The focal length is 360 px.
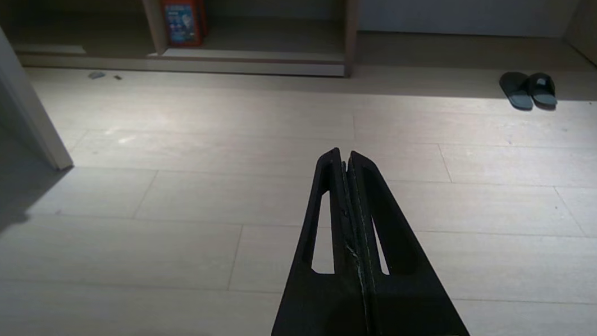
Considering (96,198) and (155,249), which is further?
(96,198)

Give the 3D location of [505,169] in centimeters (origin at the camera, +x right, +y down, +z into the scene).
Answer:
(66.1, 0.4, 112.1)

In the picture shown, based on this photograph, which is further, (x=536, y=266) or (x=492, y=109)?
(x=492, y=109)

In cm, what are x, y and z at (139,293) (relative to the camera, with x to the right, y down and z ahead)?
(-35.5, 28.0, 82.5)

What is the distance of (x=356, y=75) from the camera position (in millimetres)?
1593

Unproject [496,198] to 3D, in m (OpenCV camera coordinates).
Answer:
(0.579, 0.088, 1.027)

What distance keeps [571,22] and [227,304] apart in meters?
2.143

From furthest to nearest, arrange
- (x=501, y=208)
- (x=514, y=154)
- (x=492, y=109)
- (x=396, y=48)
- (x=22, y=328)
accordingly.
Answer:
(x=396, y=48)
(x=492, y=109)
(x=514, y=154)
(x=501, y=208)
(x=22, y=328)

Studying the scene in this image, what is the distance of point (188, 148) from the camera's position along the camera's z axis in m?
1.215

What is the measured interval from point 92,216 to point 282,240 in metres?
0.517

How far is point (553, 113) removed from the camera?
53.59 inches

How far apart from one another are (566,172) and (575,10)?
1.201m

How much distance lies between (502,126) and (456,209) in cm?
51.2

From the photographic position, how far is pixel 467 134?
1.265m

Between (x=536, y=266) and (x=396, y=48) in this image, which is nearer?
(x=536, y=266)

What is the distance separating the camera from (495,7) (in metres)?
1.819

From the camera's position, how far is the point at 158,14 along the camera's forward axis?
60.12 inches

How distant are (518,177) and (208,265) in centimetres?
94.6

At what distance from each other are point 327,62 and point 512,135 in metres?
0.777

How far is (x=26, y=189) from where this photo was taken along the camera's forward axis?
108.2 cm

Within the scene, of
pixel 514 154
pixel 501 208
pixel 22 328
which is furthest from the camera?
pixel 514 154

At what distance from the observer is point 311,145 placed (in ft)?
4.005

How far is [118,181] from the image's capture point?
110.1cm
